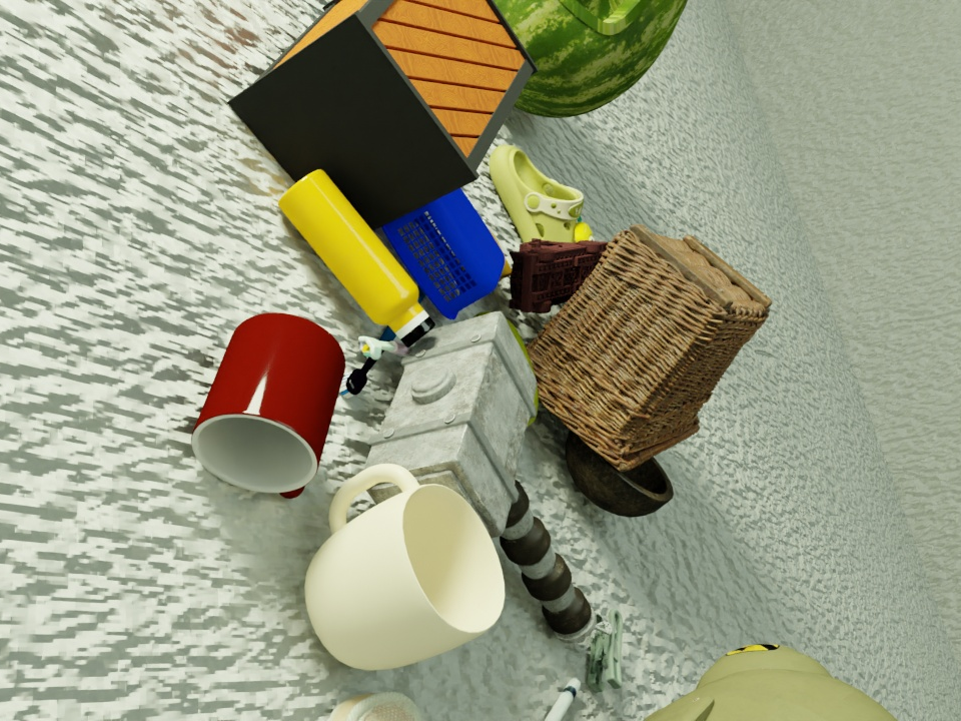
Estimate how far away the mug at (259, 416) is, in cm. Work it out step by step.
Edges: (300, 316), (242, 488)
Physical size ~ 11.1 cm
Size in the image = sqrt((300 - 242)**2 + (488 - 316)**2) = 182 px
Focal length ~ 920 px
Distance from the camera = focal length * physical size / size in the image = 920 * 11.1 / 182 = 56.1 cm
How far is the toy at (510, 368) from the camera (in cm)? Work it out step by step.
Edges: (484, 313), (535, 421)
Physical size ~ 10.8 cm
Size in the image = sqrt((535 - 484)**2 + (421 - 313)**2) = 119 px
Distance from the camera = focal length * physical size / size in the image = 920 * 10.8 / 119 = 83.5 cm
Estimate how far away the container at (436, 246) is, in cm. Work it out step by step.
Edges: (418, 208), (478, 300)
Physical size ~ 9.6 cm
Size in the image = sqrt((478 - 418)**2 + (300 - 208)**2) = 110 px
Distance from the camera = focal length * physical size / size in the image = 920 * 9.6 / 110 = 80.3 cm
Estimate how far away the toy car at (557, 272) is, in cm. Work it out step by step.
Edges: (510, 254), (601, 254)
Physical size ~ 9.4 cm
Size in the image = 601 - 510 = 91 px
Distance from the camera = focal length * physical size / size in the image = 920 * 9.4 / 91 = 95.0 cm
